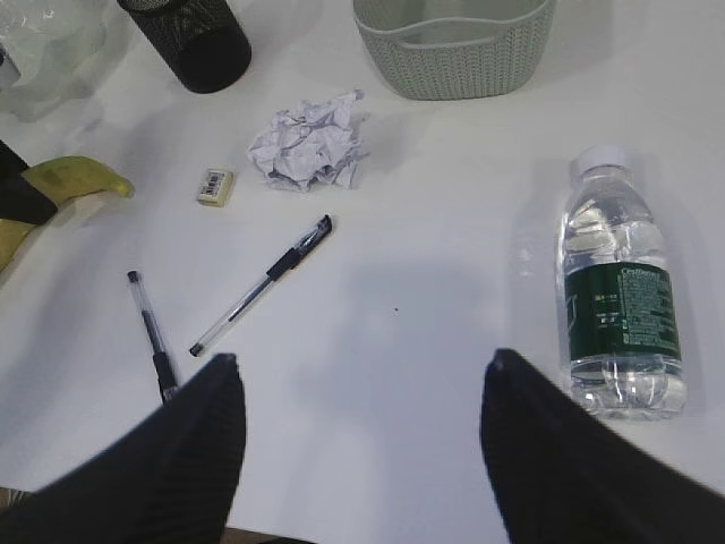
How far am I from the cap seen at (600, 155), measured at the fingertips in cm? Leave out the unit. 31.6
What side-to-side motion aligns the claw with the bottle seen at (615, 289) in cm? Leave out the unit. Positive means right. 15.1
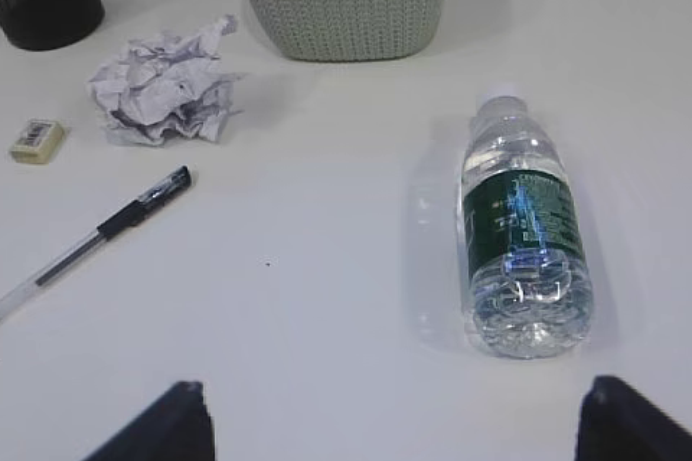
How far am I from the bottle seen at (531, 300), measured at the fingertips in cm? Leave out the unit. 22.5
What side-to-side motion aligns the claw with the eraser seen at (41, 137) in cm? Leave out the unit. Use signs: + is right. -23.0
